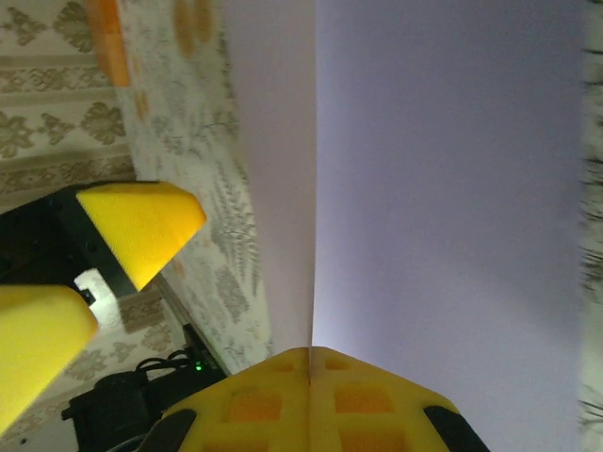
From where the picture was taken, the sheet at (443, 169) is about 10.5 cm away.
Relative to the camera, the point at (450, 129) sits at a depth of 9.9 cm.
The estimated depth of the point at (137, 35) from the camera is 35.1 cm.
